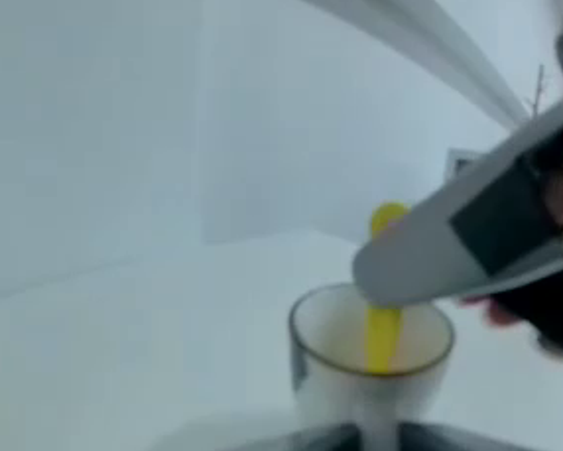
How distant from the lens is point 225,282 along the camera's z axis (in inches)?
14.71

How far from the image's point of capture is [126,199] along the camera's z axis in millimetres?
424

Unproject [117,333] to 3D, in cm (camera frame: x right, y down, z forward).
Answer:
(-16.2, 9.6, 27.2)

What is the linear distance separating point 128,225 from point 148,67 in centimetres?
21.5

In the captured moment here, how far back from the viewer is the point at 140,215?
1.437ft

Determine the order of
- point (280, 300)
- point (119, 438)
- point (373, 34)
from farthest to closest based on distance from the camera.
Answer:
point (373, 34) > point (280, 300) > point (119, 438)

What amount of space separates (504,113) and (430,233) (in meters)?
2.136

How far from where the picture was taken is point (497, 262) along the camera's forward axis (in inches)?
2.07

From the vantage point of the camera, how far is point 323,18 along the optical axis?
0.706 meters

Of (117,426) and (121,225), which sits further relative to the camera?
(121,225)

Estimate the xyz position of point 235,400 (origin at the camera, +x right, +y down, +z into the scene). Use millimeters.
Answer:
(-38, 120, 192)

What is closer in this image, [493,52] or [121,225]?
[121,225]

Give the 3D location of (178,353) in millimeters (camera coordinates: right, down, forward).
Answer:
(-92, 105, 244)

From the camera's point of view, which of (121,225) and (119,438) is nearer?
(119,438)

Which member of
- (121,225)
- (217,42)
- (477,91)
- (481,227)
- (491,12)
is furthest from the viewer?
(477,91)

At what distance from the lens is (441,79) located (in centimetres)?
105.0

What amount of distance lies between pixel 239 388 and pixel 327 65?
780mm

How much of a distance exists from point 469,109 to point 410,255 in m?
1.558

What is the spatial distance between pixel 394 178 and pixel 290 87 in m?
0.518

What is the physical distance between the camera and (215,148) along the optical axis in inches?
25.54

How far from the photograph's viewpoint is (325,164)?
826 millimetres

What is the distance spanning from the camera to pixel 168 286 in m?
0.366
